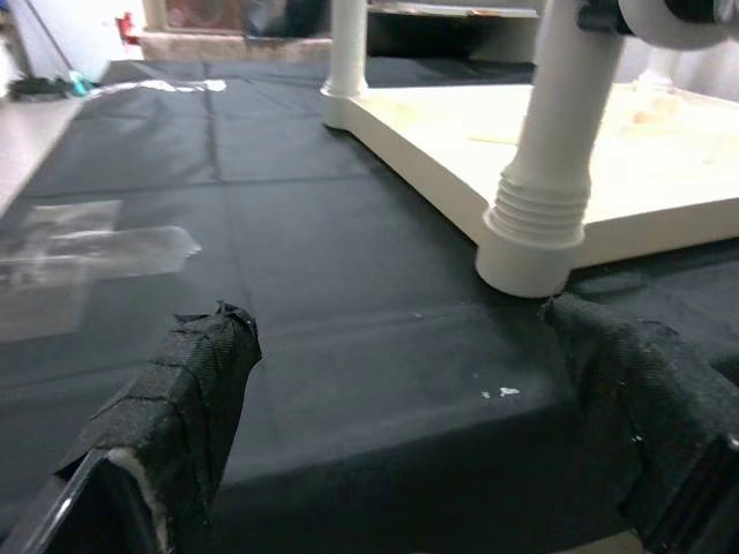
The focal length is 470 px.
camera to the spot at pixel (x=23, y=442) distance pls
Answer in a sentence. -> Its depth is about 172 millimetres.
Checking: how far is the spot at pixel (x=270, y=435) from my camera right now? Tell me briefly. -> About 182 millimetres from the camera.
Is the spot at pixel (x=285, y=523) in front of the spot at pixel (x=290, y=308), as seen from the camera? -> yes
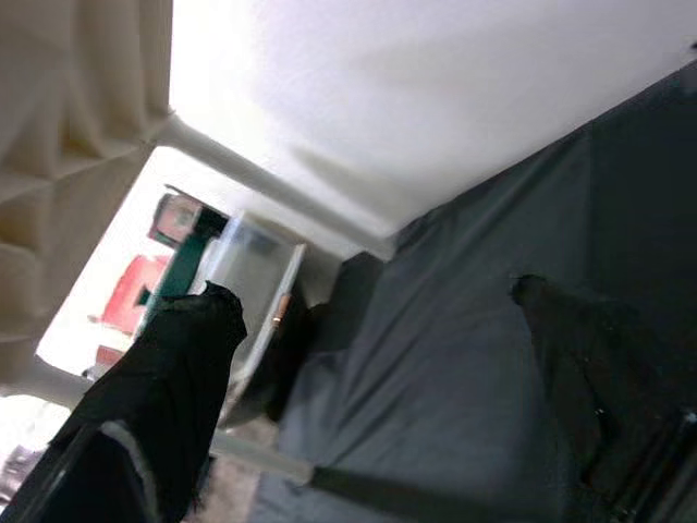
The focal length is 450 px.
camera to the spot at pixel (x=474, y=90) distance pls
Answer in a sentence. -> Its depth is about 503 millimetres.
Checking: how far is the spot at pixel (x=333, y=28) from my camera right now? Tell me briefly. -> About 488 millimetres from the camera.
Is the spot at pixel (x=418, y=134) in front of the spot at pixel (x=667, y=398), as seen from the camera? -> no
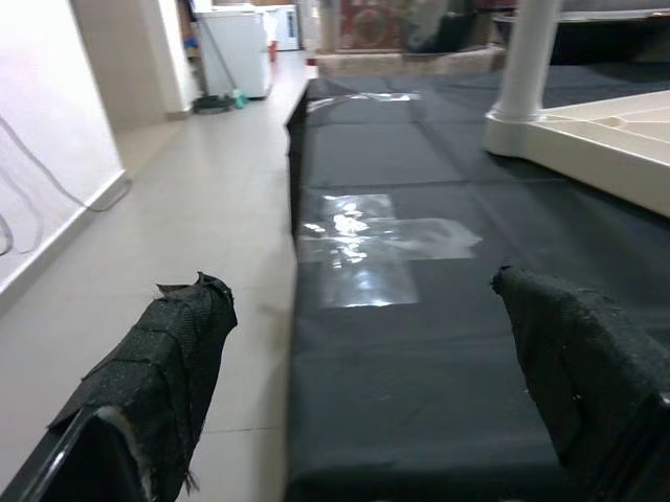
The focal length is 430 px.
camera to the spot at pixel (x=633, y=196) distance pls
Answer in a sentence. -> Its depth is about 340 millimetres.
Checking: how far is the spot at pixel (x=399, y=207) from my camera right now? Tell me briefly. -> About 345 millimetres from the camera.
Is the spot at pixel (x=554, y=281) in front of the spot at pixel (x=382, y=273), as seen from the camera? -> yes
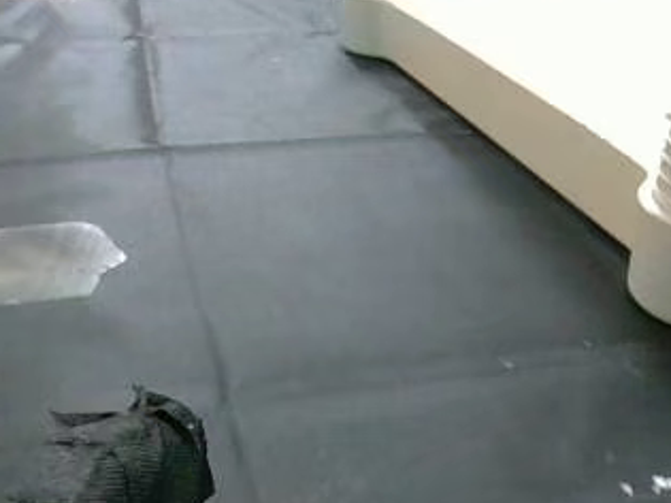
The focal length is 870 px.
camera to the spot at pixel (x=243, y=84) distance pls
Answer in a sentence. -> Its depth is about 497 millimetres.
Checking: how far is the spot at pixel (x=516, y=401) from my camera right now? Tell me briefly. -> About 240 millimetres from the camera.
Is the spot at pixel (x=525, y=478) in front of the spot at pixel (x=593, y=177), as seen from the camera? -> yes
